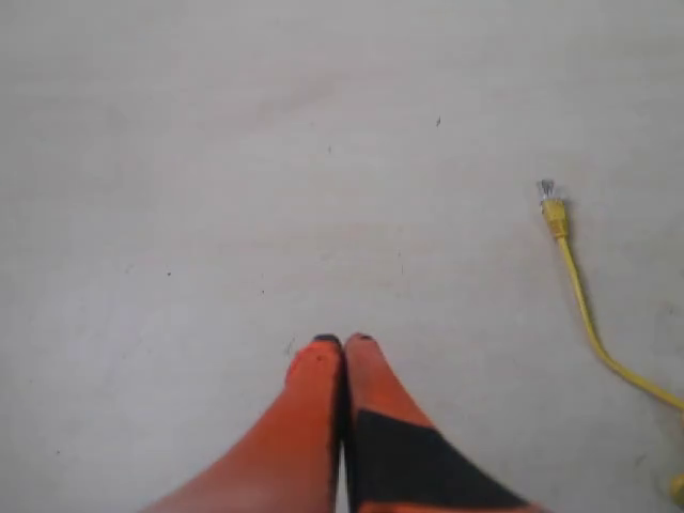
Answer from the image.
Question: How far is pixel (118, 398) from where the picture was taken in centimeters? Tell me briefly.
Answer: The camera is 32.0 cm from pixel (118, 398).

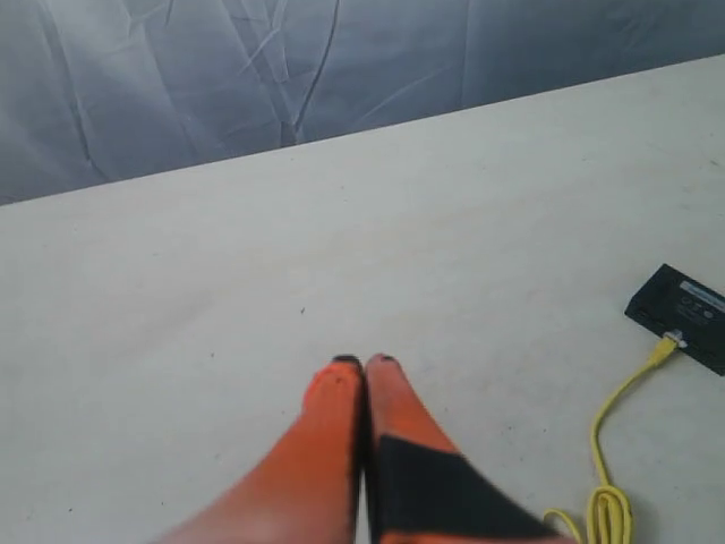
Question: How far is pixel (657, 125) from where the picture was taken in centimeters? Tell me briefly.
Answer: The camera is 64.6 cm from pixel (657, 125).

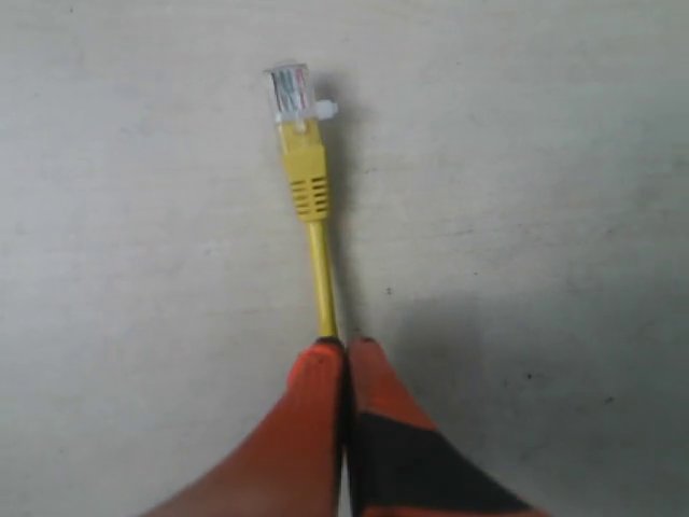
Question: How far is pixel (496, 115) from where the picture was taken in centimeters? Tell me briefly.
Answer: The camera is 14.7 cm from pixel (496, 115).

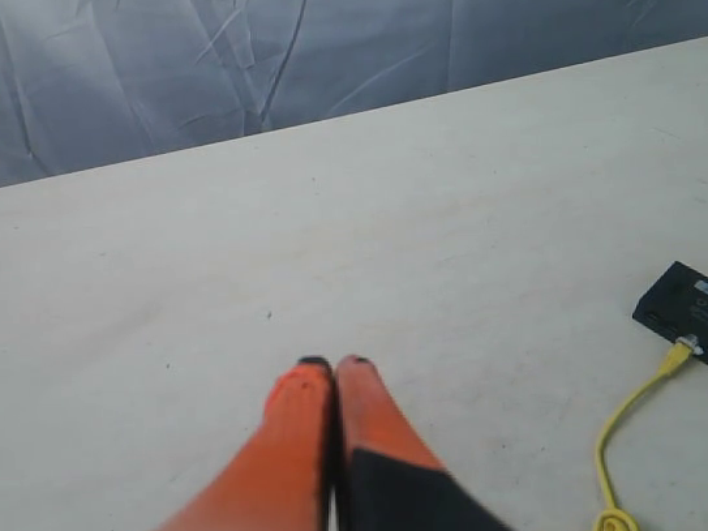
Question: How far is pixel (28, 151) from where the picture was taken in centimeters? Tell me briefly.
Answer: The camera is 73.5 cm from pixel (28, 151).

